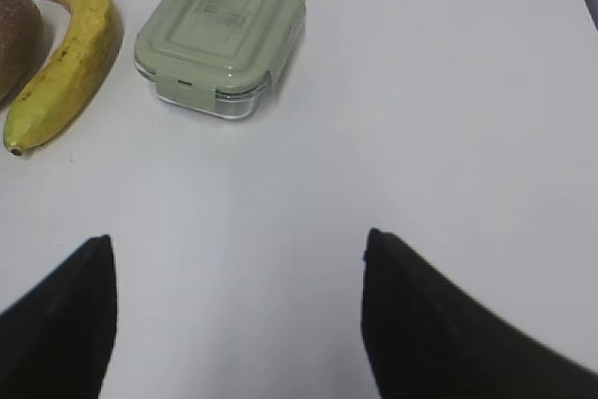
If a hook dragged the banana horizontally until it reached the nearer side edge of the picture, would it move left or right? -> left
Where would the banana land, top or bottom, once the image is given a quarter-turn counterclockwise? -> bottom
